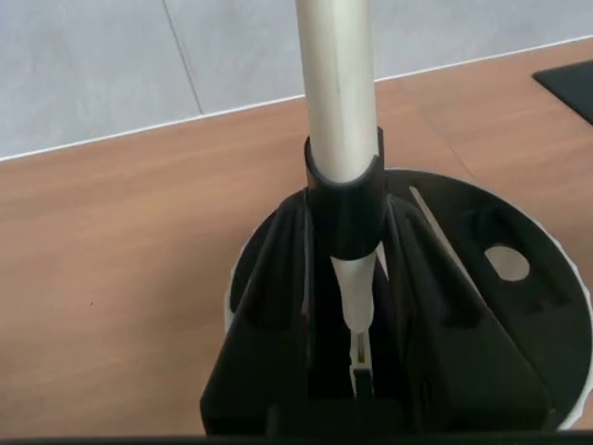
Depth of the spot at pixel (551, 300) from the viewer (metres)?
0.131 metres
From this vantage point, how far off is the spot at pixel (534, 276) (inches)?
5.4 inches
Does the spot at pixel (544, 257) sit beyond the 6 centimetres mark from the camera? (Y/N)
Y
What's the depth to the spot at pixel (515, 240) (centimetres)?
14.4 centimetres
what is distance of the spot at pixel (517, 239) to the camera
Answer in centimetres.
14.4 centimetres
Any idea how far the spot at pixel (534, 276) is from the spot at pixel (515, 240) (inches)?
0.6 inches
